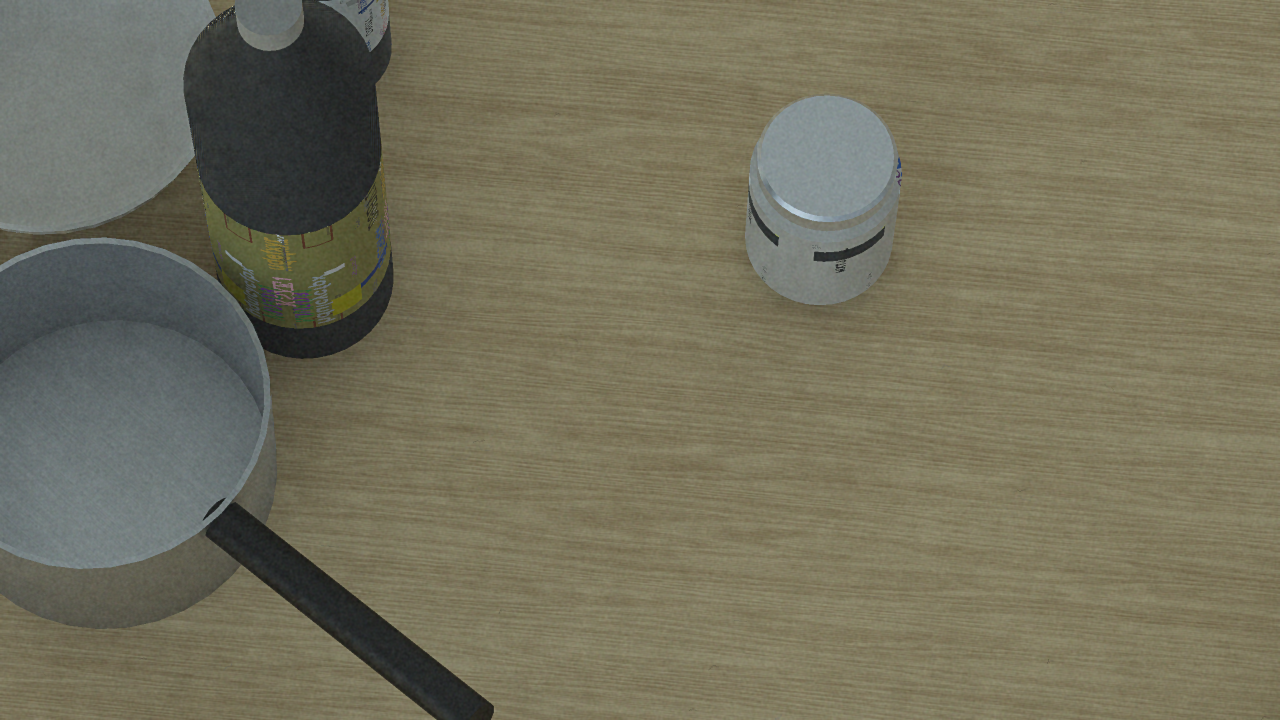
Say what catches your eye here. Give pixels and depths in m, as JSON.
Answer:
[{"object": "bottle", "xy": [292, 172], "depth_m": 2.250}]

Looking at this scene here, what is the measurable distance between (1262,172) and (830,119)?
249 millimetres

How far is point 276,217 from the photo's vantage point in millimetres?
2297

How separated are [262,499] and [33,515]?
0.120 metres

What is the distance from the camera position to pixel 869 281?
2462 mm

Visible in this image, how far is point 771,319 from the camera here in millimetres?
2470

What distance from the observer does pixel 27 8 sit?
2.515 meters

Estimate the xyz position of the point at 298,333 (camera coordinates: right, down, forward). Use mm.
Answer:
(-169, -13, 2429)

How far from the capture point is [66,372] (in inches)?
96.51

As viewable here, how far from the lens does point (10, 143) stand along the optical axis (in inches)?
98.34

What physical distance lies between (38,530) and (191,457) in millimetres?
83

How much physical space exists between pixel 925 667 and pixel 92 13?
544mm

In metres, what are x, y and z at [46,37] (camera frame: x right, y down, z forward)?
(-0.304, -0.165, 2.518)

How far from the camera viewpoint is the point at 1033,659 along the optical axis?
2404mm

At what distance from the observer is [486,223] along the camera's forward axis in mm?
2488
